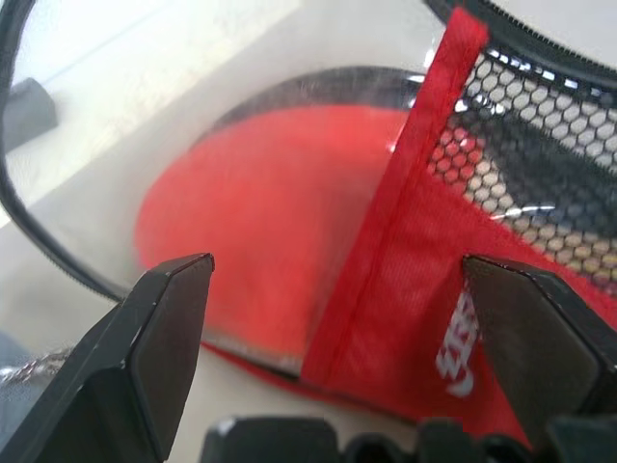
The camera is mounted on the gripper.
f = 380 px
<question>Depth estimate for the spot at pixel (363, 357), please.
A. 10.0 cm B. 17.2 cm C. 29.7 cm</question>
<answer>A. 10.0 cm</answer>
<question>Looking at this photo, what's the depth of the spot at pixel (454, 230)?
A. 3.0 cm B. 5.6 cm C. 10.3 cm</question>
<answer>C. 10.3 cm</answer>
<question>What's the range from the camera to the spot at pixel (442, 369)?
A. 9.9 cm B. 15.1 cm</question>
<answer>A. 9.9 cm</answer>
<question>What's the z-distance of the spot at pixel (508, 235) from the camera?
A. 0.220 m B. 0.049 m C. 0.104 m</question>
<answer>C. 0.104 m</answer>
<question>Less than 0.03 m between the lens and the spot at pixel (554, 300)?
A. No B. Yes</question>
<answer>A. No</answer>
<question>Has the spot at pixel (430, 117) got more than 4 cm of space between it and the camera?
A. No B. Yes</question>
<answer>B. Yes</answer>
